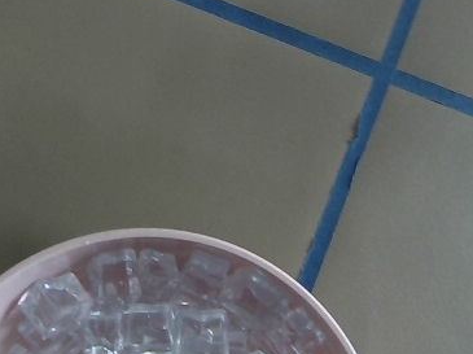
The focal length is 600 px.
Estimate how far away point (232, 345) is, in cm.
28.8
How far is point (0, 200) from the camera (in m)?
0.348
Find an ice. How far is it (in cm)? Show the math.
Pixel: (53, 302)
Endpoints: (28, 323), (79, 284)
Size in pixels = sqrt((79 - 28)^2 + (323 - 284)^2) = 64 px
Real size: about 3.1 cm
Depth = focal length * real size / size in pixels = 600 * 3.1 / 64 = 29.1 cm
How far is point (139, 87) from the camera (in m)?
0.354
